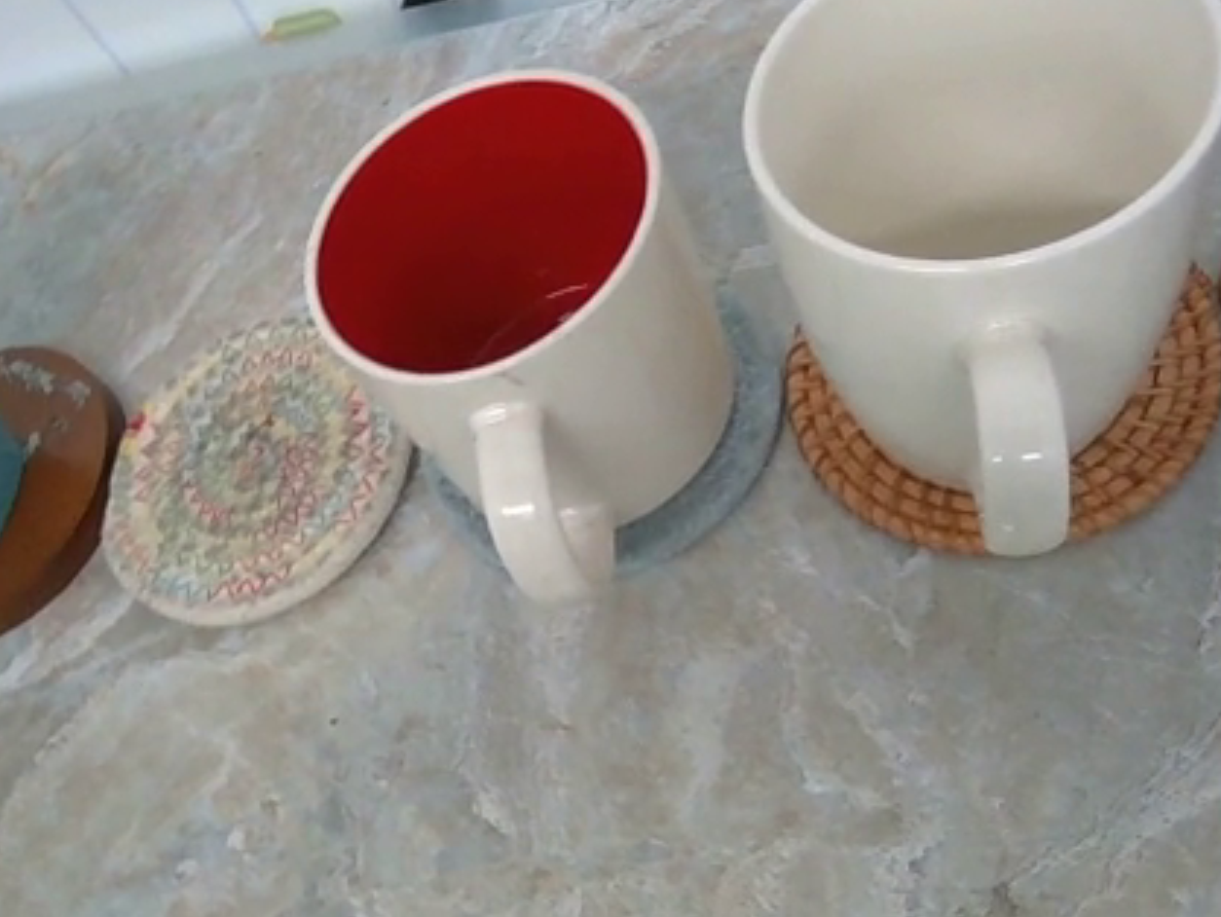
- If the left and right halves of the photo were swapped, would the part of the round woven coaster seen at (1158, 436) end up in the left half?
- yes
- Should a person facing the camera turn right to look at the round woven coaster seen at (1158, 436)?
- no
